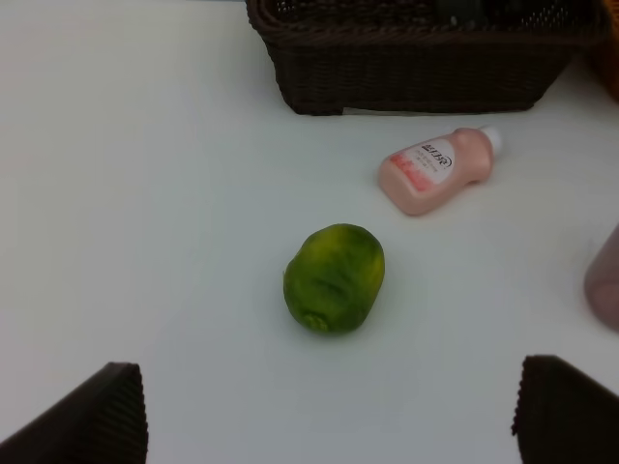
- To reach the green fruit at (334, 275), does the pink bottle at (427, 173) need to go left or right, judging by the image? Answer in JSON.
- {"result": "left"}
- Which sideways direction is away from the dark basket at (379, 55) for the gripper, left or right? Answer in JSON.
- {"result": "left"}
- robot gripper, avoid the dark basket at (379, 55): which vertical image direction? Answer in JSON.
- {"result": "down"}
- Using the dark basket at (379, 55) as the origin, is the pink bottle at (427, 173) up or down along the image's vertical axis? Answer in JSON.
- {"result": "down"}
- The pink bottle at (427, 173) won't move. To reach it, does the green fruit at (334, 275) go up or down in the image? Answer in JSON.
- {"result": "up"}
